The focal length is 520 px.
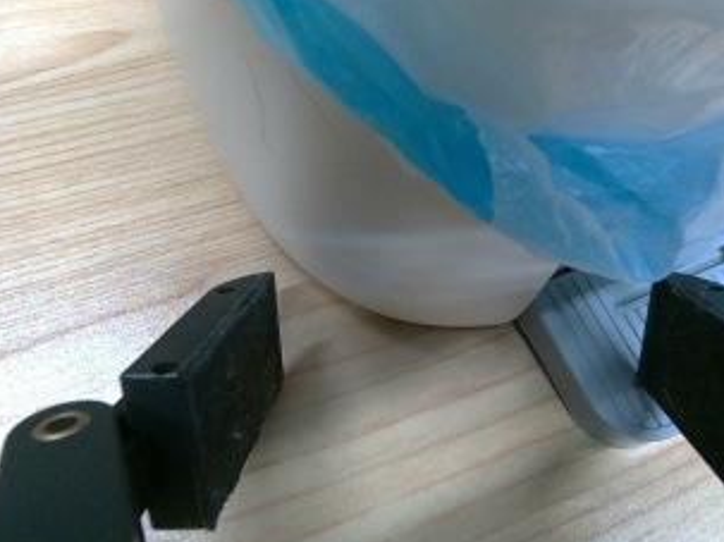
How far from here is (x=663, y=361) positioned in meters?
0.082

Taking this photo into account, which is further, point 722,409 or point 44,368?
point 44,368

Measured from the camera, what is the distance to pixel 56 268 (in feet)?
0.386

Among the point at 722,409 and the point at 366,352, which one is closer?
the point at 722,409

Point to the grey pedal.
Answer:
(608, 349)

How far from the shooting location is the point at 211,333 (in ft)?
0.236

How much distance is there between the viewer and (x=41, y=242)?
0.121 meters

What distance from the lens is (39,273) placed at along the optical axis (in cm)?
11.7

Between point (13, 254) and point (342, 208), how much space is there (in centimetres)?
8.3

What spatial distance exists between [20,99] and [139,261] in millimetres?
64

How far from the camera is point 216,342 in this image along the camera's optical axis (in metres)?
0.070

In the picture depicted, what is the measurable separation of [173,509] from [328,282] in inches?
2.06

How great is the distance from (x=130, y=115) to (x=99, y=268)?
1.89 inches

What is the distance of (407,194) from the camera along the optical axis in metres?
0.070

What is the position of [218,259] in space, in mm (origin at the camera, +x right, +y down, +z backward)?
(-32, -3, -121)

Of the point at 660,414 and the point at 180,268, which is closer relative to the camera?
the point at 660,414

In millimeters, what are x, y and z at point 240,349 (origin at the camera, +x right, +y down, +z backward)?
(-17, 11, -77)

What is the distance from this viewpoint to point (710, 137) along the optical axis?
0.057 meters
